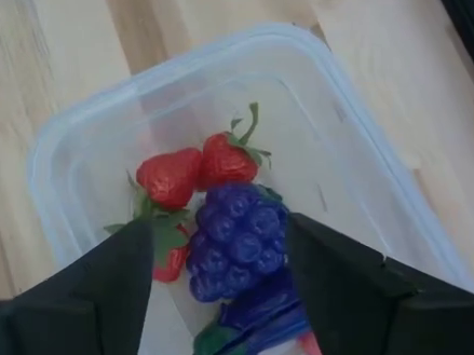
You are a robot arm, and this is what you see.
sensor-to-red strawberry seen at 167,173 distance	17cm
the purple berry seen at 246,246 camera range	15cm
